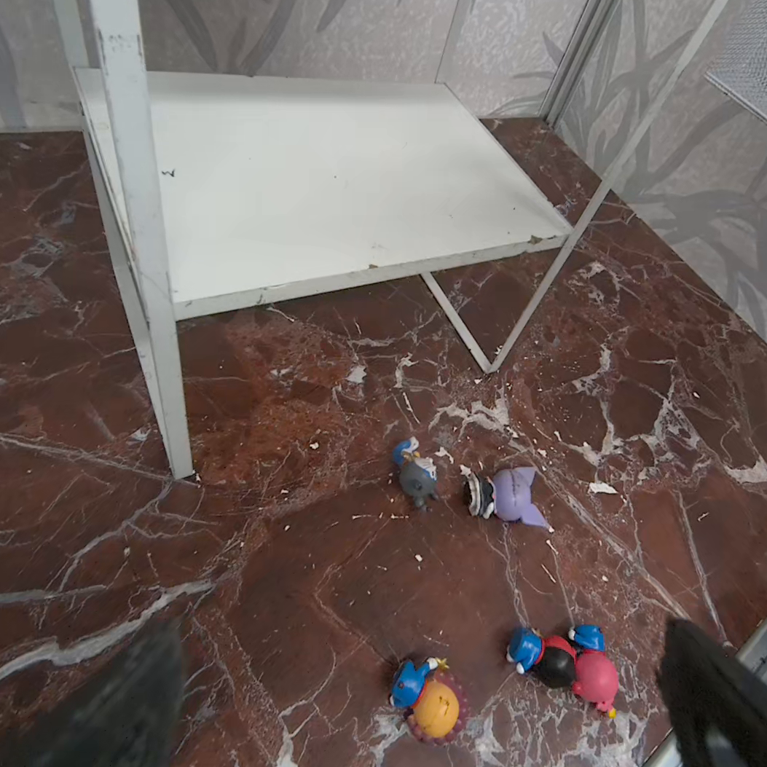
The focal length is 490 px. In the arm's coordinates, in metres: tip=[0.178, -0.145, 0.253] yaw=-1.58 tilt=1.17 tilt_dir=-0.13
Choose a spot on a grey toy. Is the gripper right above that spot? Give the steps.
Grey toy: at (413, 467)
Going straight down, the gripper lands at: (296, 754)
Error right in the picture ≈ 0.060 m
Error up in the picture ≈ 0.164 m
Picture right, in the arm's axes = (cos(yaw), sin(yaw)) = (cos(-1.58), sin(-1.58)) = (-0.009, -1.000)
Picture up, in the arm's axes = (-sin(yaw), cos(yaw)) = (1.000, -0.009)
Move = error right * picture right + error up * picture up = 0.060 * (-0.009, -1.000) + 0.164 * (1.000, -0.009) = (0.163, -0.061) m
New position = tip + move = (0.178, -0.145) + (0.163, -0.061) = (0.341, -0.206) m
Length of the move = sqrt(0.163^2 + (-0.061)^2) = 0.174 m
Lined up (within 0.02 m)? 0.174 >= 0.02, so no
